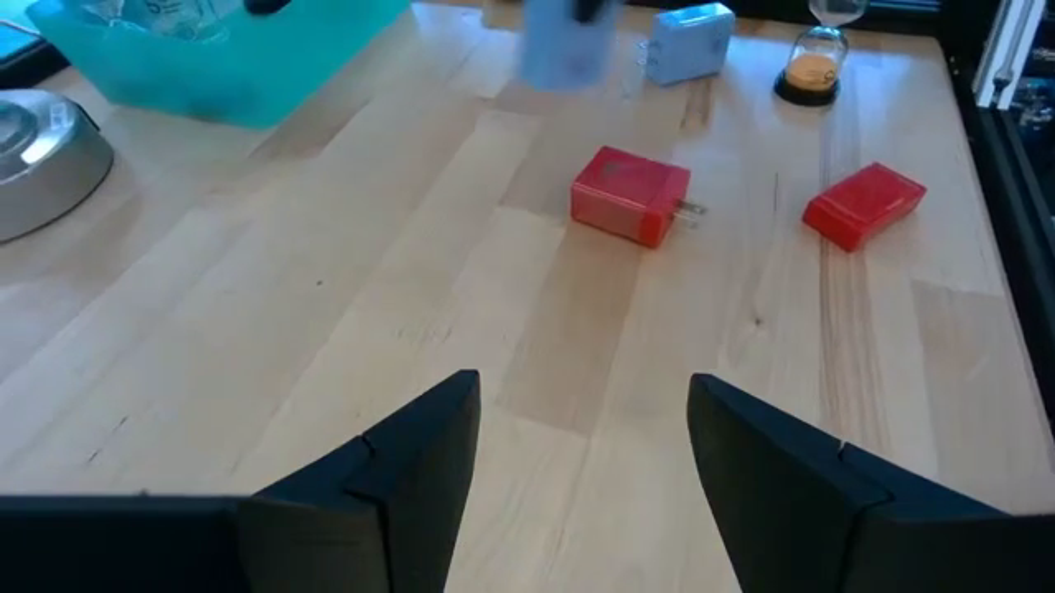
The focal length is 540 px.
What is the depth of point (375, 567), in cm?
5.7
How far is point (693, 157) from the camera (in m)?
0.36
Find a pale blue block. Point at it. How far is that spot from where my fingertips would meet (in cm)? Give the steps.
Where the fingertips would meet: pixel (581, 395), depth: about 11.0 cm
Pale blue block: pixel (689, 40), depth: about 39.0 cm
Forward = object depth - fingertip depth = 39.0 - 11.0 = 28.0 cm
Right of the fingertips: about 10.6 cm
Down from the fingertips: about -21.2 cm
Distance = sqrt(forward^2 + right^2 + down^2) = sqrt(28.0^2 + 10.6^2 + (-21.2)^2) = 36.7 cm
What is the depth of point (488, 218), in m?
0.32
